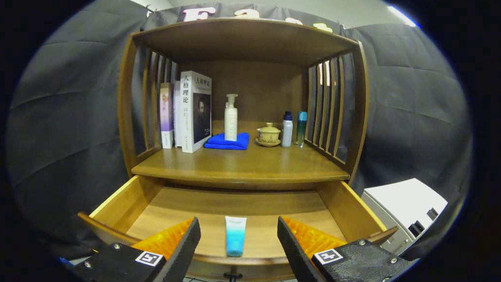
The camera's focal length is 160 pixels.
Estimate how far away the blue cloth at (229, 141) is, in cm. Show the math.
True size ≈ 13.1 cm
Edges: (207, 141), (248, 141)
Apparent size = 248 - 207 = 41 px
Distance from the camera = focal length * true size / apparent size = 160 * 13.1 / 41 = 51.1 cm
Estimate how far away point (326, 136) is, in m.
0.437
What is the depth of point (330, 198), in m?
0.347
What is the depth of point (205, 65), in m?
0.540
